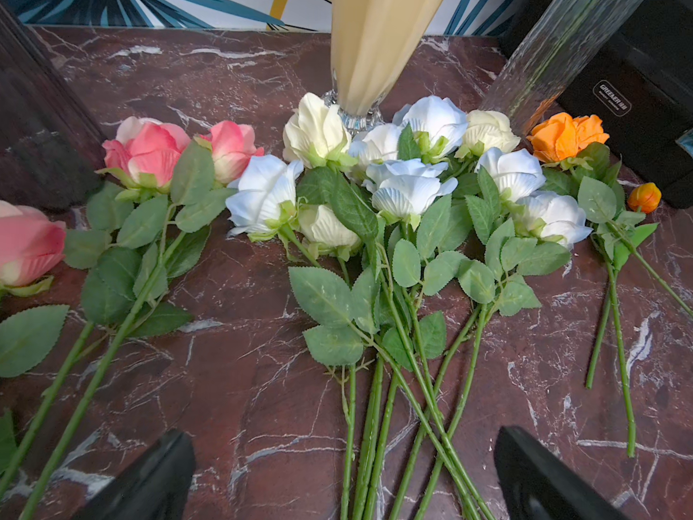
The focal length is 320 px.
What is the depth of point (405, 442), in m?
0.266
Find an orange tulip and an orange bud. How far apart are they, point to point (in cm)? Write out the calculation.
Orange tulip: pixel (561, 136), depth ≈ 42.7 cm
Orange bud: pixel (644, 199), depth ≈ 46.2 cm
Difference in the image plane ≈ 16.1 cm
Depth difference = 46.2 − 42.7 = 3.5 cm
Distance = √(difference in the image plane² + depth difference²) = √(16.1² + 3.5²) = 16.5 cm
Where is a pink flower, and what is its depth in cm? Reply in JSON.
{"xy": [0, 241], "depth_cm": 21.7}
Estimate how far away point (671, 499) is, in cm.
30.0
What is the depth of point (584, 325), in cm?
36.4
